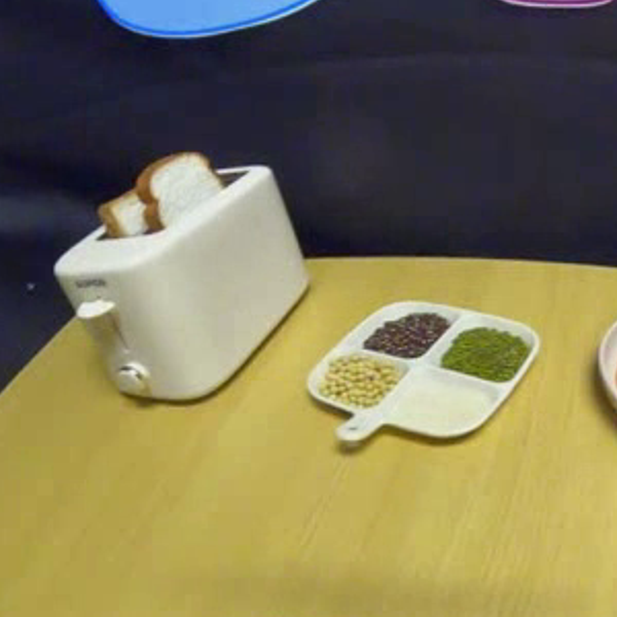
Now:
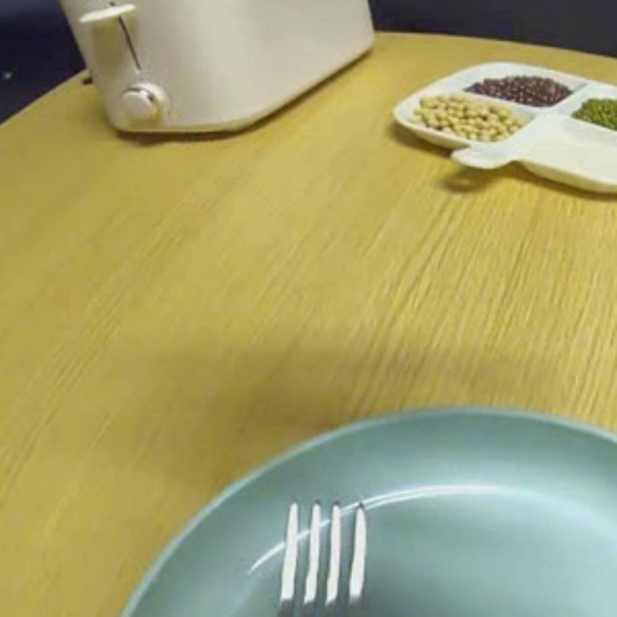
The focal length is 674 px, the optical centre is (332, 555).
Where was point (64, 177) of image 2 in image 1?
[87, 428]
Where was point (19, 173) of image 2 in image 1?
[52, 421]
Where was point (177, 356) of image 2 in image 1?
[167, 593]
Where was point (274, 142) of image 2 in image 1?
[230, 409]
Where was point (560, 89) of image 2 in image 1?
[438, 325]
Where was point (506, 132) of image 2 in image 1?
[385, 392]
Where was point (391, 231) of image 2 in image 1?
[299, 493]
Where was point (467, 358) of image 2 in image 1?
[335, 591]
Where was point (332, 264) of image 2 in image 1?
[261, 523]
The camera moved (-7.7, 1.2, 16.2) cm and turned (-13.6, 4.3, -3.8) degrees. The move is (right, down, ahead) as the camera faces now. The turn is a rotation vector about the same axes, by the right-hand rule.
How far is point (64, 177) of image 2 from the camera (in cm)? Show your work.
Same point in image 1: (87, 428)
Lens distortion: too large to triangulate
Depth by eye ~ 36.3 cm
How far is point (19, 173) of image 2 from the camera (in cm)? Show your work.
Same point in image 1: (52, 421)
Lens distortion: too large to triangulate
Depth by eye ~ 38.2 cm
